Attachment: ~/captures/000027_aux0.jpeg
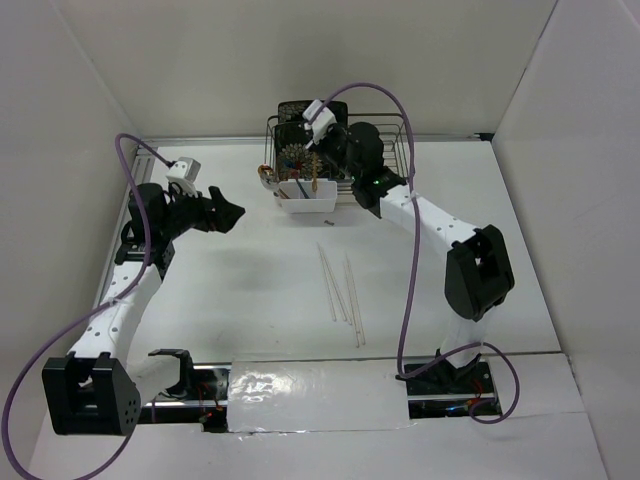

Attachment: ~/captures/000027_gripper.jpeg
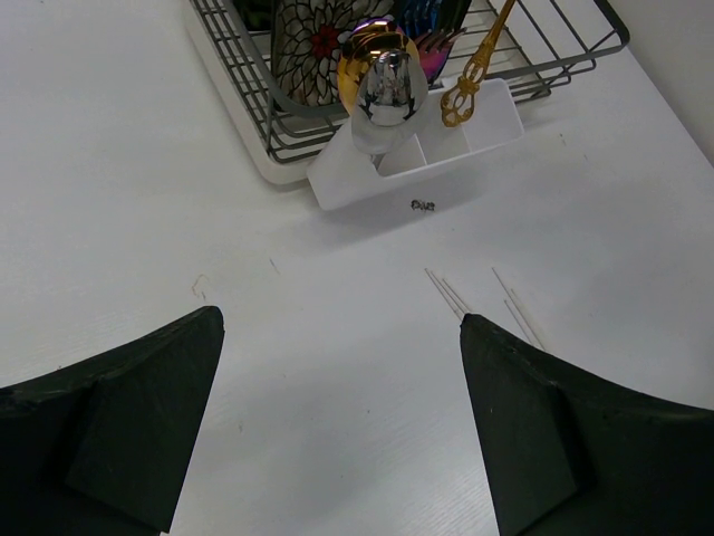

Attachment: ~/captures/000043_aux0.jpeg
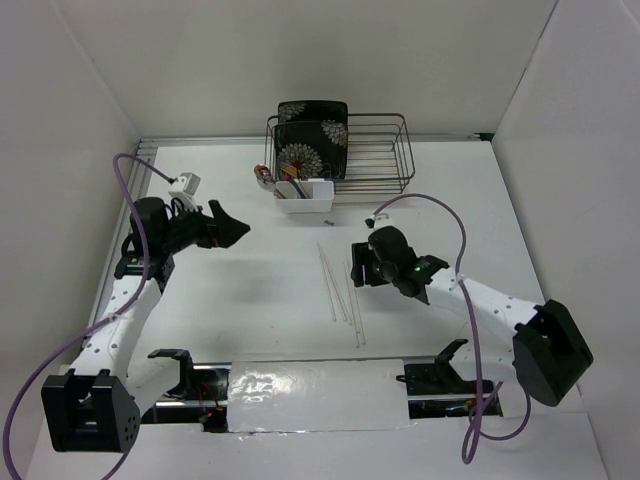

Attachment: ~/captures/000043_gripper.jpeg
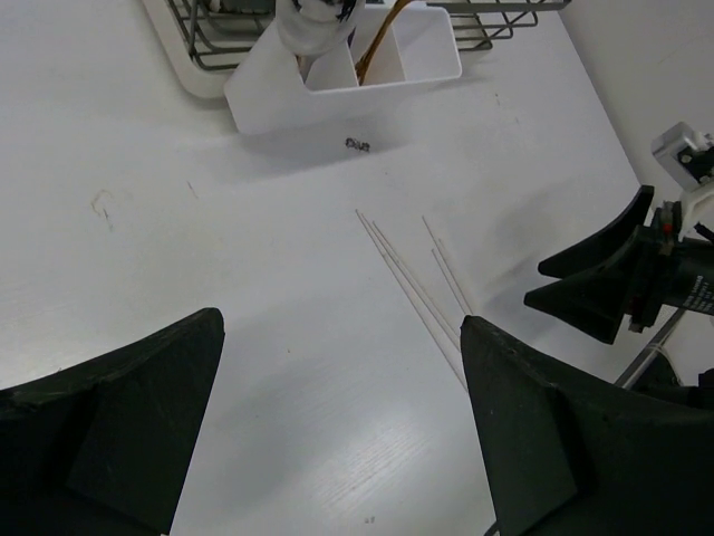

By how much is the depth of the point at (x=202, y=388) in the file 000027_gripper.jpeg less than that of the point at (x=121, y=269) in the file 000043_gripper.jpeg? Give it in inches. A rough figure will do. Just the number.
7
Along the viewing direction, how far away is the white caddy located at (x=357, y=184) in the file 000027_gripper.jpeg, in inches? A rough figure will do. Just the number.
12
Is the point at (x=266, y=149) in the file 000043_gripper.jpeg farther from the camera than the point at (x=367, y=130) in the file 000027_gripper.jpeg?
Yes.
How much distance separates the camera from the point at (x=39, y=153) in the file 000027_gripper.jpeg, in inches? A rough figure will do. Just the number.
14
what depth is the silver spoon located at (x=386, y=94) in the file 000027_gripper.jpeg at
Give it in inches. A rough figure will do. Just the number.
8
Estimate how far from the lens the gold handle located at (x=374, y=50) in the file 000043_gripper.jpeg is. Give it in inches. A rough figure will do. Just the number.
12
